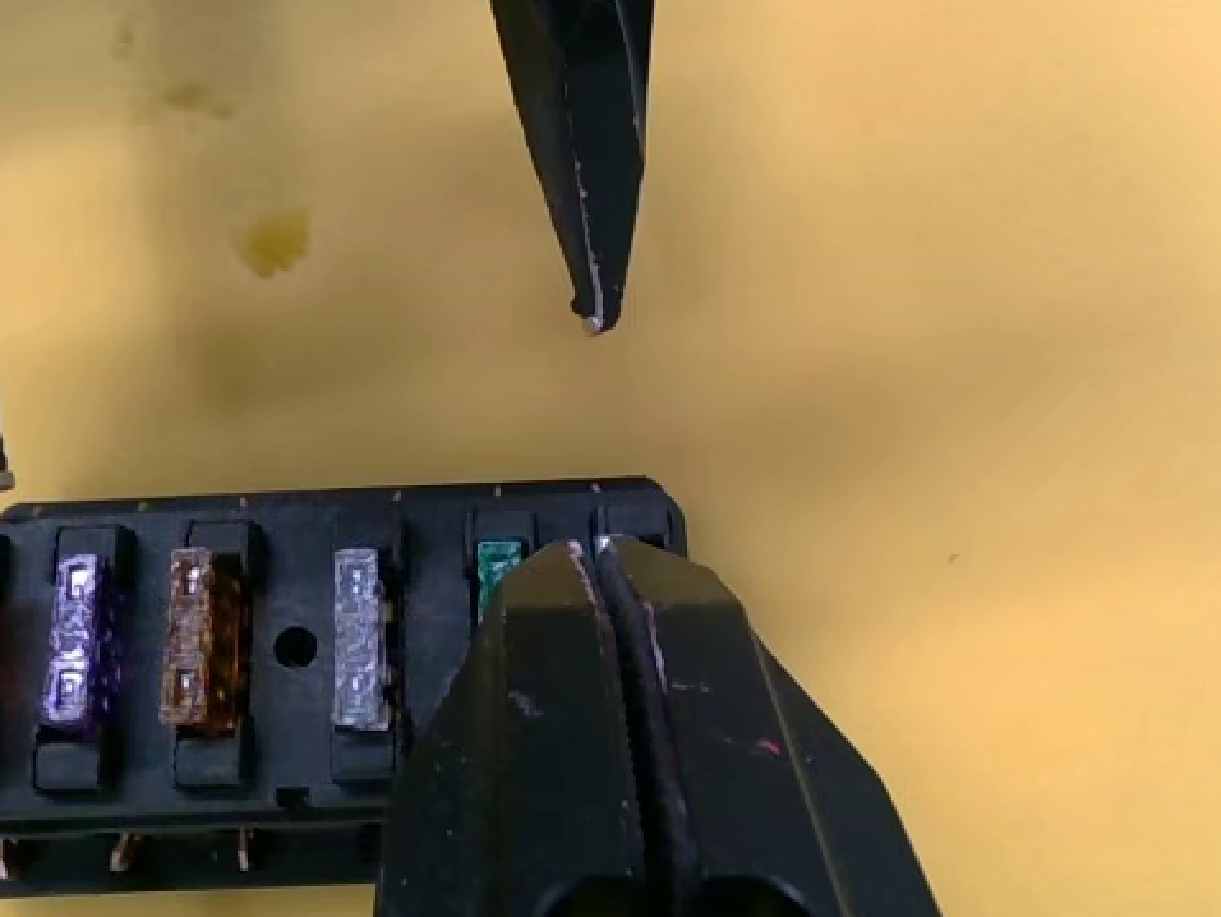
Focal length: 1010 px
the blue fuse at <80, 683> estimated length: 2cm
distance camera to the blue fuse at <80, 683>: 11cm
